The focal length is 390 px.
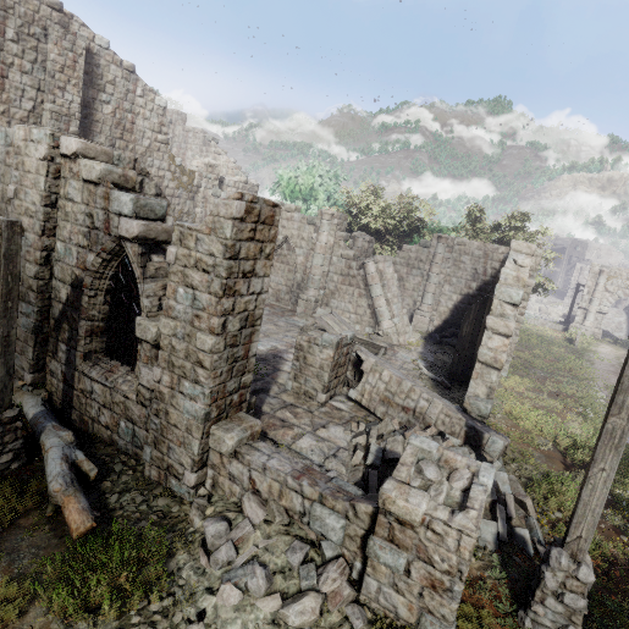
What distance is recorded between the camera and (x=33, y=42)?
16.0m

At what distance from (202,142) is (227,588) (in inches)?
1278

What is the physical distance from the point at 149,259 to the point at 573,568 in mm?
9105

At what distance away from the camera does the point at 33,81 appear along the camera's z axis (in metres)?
16.4

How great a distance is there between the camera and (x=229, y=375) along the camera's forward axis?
7489 mm

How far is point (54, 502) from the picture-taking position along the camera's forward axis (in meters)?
6.79

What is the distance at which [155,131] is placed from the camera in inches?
854

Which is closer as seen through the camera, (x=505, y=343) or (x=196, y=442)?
(x=196, y=442)

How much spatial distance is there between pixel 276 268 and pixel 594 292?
2675cm

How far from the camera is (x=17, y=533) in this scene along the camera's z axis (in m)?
6.56

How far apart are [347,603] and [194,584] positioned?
2.20m

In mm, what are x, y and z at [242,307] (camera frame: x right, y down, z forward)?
(-1305, -149, 7247)

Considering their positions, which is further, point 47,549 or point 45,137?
point 45,137

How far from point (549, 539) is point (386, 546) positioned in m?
4.48

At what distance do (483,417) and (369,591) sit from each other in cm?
669

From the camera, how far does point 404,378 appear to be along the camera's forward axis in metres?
11.8

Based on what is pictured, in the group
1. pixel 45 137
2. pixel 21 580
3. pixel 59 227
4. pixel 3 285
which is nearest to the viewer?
pixel 21 580

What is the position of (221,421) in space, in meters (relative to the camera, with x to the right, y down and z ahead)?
(-1.75, 2.03, 7.67)

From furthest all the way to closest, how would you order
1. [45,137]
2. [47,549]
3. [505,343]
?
[505,343] → [45,137] → [47,549]

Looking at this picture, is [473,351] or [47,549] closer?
[47,549]

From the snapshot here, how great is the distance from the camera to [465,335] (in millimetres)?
15373

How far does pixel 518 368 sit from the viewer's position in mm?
19172

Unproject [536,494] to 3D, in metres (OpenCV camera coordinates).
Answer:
(5.15, 4.13, 9.04)
